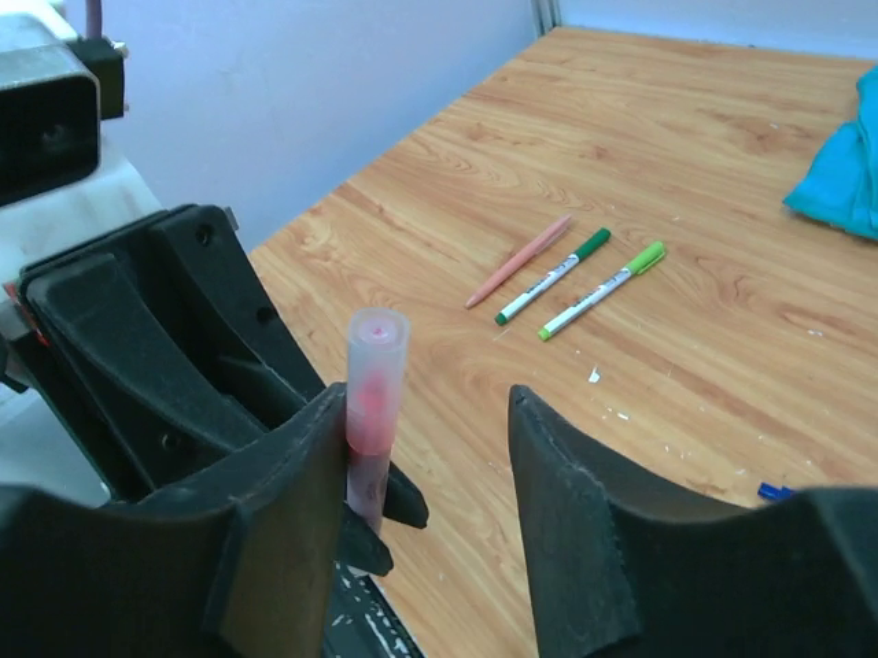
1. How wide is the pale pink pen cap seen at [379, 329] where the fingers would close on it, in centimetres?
1.2 cm.
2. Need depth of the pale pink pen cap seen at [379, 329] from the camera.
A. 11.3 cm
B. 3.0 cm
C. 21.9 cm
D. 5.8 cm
A.
